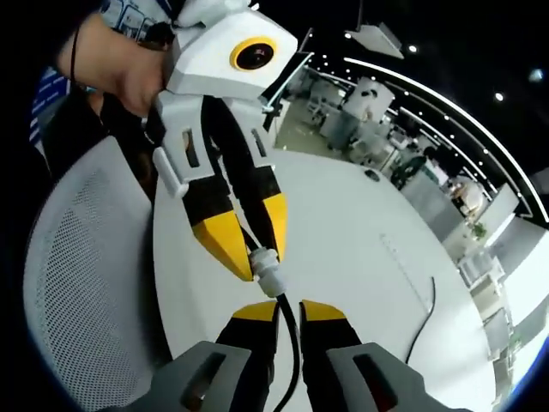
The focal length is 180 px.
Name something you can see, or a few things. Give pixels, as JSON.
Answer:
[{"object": "thin black cable", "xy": [296, 348]}]

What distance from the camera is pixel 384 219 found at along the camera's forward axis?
0.611 meters

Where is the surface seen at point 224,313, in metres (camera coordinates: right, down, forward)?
(-0.082, 0.141, 0.218)

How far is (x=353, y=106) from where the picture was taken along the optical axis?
9.697 ft

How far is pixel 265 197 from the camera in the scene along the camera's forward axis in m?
0.121

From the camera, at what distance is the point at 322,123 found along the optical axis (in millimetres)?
3964

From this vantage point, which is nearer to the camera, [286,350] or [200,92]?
[200,92]

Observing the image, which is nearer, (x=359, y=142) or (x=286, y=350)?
(x=286, y=350)

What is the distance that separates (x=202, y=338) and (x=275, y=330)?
0.604ft

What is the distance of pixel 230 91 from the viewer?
0.313 ft

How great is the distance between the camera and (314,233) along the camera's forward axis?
40.9 centimetres

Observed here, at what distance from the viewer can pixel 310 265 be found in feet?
1.113

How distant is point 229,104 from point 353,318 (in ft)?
1.204

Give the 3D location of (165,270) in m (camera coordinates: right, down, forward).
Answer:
(-0.178, 0.087, 0.223)

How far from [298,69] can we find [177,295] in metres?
0.629

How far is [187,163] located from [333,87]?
18.327 feet

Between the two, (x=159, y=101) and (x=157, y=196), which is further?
(x=157, y=196)

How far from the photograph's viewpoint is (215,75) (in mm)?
75
